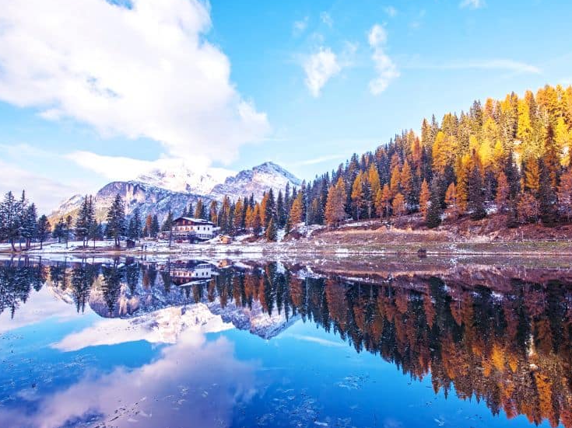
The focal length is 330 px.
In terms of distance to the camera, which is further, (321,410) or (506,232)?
(506,232)

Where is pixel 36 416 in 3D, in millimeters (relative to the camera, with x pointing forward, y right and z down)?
(9031, -6440, 5280)

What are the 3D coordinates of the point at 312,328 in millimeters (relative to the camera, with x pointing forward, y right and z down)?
(18220, 1533, 6431)

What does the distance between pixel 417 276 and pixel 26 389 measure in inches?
1301

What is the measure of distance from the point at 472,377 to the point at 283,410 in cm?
636

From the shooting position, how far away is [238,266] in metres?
54.6

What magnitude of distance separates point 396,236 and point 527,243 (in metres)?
25.1

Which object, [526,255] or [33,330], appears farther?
[526,255]

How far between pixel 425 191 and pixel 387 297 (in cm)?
6004

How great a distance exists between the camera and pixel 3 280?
125 ft

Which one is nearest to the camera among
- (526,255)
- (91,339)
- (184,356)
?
(184,356)

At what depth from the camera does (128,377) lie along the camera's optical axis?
11.7m

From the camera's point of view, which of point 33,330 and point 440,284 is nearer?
point 33,330

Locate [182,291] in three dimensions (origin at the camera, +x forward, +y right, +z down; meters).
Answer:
(30.89, -9.37, 7.17)

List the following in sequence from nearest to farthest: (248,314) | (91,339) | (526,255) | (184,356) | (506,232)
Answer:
(184,356), (91,339), (248,314), (526,255), (506,232)

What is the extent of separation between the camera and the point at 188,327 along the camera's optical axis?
18933 millimetres

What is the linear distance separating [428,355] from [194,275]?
116 feet

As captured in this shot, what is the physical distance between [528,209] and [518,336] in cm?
5170

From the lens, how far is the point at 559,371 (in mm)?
10299

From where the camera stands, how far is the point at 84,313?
73.4 ft

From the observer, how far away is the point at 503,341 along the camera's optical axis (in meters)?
13.5

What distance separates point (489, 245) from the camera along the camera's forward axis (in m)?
52.4

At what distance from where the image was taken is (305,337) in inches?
662
